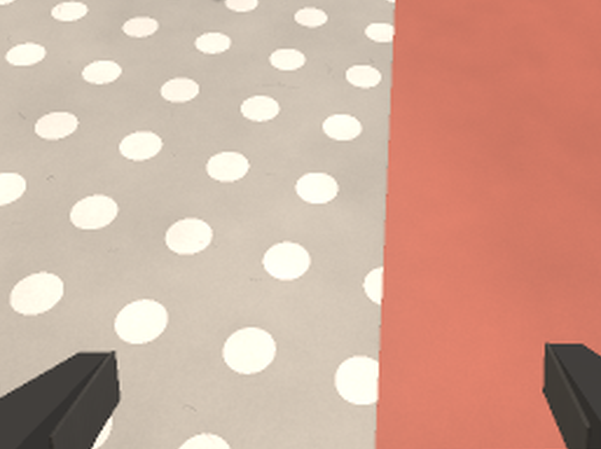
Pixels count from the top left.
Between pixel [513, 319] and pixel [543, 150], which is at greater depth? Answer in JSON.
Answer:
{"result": "pixel [543, 150]"}
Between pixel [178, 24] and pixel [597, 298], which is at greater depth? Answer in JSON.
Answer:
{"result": "pixel [178, 24]"}
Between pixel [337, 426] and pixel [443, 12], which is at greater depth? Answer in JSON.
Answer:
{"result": "pixel [443, 12]"}
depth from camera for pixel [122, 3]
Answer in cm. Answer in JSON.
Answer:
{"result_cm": 27.9}
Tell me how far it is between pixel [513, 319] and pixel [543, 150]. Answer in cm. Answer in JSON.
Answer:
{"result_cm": 6.9}
